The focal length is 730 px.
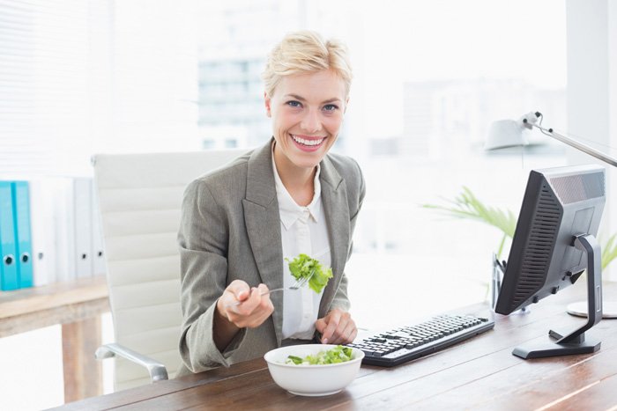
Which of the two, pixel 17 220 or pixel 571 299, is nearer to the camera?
pixel 571 299

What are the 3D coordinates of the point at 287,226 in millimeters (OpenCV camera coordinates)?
(-51, 52, 1801)

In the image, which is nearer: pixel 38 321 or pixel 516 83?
pixel 38 321

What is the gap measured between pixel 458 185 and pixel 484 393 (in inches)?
252

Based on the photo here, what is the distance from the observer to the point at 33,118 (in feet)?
9.54

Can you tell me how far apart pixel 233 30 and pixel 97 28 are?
6.85 feet

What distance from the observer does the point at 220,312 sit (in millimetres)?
1465

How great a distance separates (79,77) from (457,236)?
4.07 m

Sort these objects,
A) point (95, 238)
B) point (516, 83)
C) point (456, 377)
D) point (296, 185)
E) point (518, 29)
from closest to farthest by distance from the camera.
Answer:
point (456, 377) < point (296, 185) < point (95, 238) < point (518, 29) < point (516, 83)

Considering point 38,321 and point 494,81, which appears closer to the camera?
point 38,321

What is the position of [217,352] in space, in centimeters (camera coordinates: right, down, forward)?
(-19, 30, 150)

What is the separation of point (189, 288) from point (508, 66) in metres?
3.81

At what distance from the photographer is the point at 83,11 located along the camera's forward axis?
3086 mm

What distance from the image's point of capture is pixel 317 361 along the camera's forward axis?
132cm

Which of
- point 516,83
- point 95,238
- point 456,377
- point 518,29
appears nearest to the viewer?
point 456,377

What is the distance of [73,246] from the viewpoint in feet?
9.79

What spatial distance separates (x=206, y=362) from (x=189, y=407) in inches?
10.7

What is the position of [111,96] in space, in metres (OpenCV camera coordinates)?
(-0.89, -0.49, 3.29)

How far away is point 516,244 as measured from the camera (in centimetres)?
149

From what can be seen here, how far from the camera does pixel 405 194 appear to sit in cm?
830

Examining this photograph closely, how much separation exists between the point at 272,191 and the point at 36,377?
1685mm

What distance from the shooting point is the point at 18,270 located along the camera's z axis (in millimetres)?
2781

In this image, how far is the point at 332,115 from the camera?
1.75 meters
